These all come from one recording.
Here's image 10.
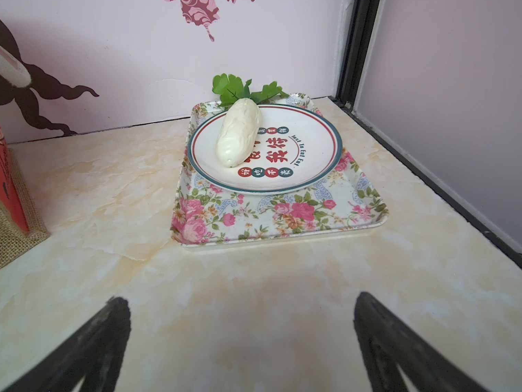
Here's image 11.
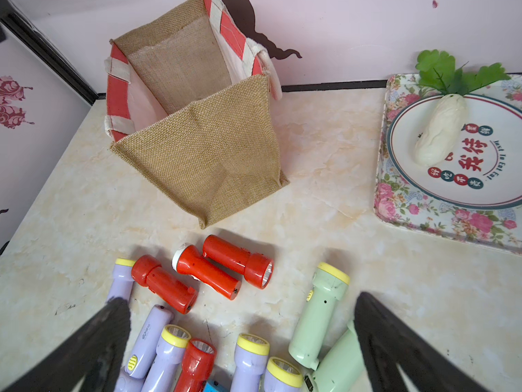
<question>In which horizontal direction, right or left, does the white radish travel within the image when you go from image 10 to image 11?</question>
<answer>right</answer>
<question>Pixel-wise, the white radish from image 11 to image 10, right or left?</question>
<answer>left</answer>
